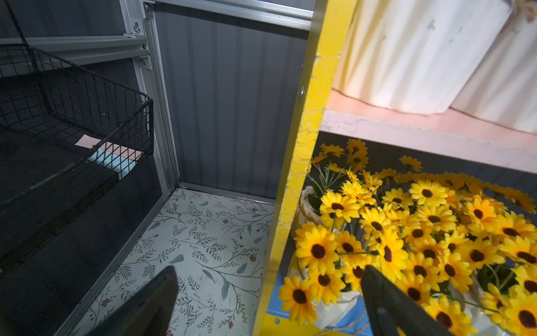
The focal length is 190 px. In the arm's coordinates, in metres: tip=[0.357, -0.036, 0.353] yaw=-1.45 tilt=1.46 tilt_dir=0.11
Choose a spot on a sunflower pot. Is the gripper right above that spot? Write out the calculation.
Sunflower pot: at (416, 44)
Going straight down, the gripper lands: below the image
Gap right in the image ≈ 0.066 m
Gap up in the image ≈ 0.069 m
Image right, in the arm's axes = (cos(yaw), sin(yaw)) = (cos(-1.45), sin(-1.45)) = (0.121, -0.993)
Image up, in the arm's axes = (-sin(yaw), cos(yaw)) = (0.993, 0.121)
Move = gap right × image right + gap up × image up = 0.066 × (0.121, -0.993) + 0.069 × (0.993, 0.121) = (0.077, -0.057) m
Target = tip + move = (0.357, -0.036) + (0.077, -0.057) = (0.434, -0.093) m
Length of the move = √(0.077² + (-0.057)²) = 0.096 m
Lined up (within 0.02 m)? 0.096 ≥ 0.02, so no
